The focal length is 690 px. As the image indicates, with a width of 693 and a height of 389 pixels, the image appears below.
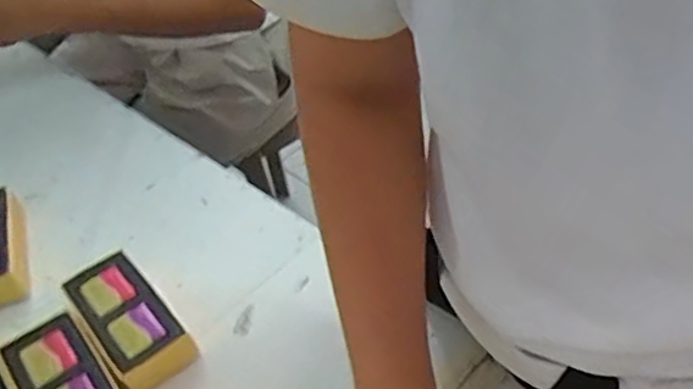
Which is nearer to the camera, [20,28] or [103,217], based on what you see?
[103,217]

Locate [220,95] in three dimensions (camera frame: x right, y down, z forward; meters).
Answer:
(-0.175, -0.139, 1.048)

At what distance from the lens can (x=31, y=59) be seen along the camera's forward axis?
908mm

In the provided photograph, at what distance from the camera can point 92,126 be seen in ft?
2.567

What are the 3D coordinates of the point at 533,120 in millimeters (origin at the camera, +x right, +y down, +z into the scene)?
(69, -27, 248)

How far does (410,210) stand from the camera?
396 millimetres

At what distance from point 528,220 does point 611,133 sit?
65 mm

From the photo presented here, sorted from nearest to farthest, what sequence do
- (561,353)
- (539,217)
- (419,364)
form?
(539,217)
(561,353)
(419,364)

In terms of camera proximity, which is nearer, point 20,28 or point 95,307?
point 95,307

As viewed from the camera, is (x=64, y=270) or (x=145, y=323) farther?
(x=64, y=270)

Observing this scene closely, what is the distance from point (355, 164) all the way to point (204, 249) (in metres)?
0.285

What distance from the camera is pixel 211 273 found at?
2.010 feet

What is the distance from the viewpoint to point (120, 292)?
1.881ft

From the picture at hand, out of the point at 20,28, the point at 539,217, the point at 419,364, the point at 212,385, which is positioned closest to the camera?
the point at 539,217

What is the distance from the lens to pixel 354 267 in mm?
382

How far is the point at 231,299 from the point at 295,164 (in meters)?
1.234

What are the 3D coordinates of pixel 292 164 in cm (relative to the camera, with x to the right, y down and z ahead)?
(-13.0, -7.4, 181.8)

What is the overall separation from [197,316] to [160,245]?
8.7 centimetres

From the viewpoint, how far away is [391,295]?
385 mm

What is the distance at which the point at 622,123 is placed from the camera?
0.746 ft

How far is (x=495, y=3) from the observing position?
9.11 inches

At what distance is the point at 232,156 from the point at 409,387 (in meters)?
0.830

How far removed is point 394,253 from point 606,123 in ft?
0.594
